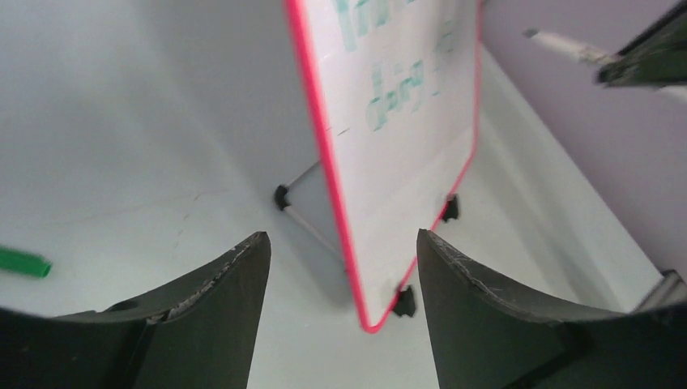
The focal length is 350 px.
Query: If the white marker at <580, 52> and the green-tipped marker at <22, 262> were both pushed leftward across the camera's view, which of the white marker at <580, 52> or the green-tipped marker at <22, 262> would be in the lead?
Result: The green-tipped marker
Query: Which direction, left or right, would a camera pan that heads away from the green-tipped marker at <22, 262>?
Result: Right
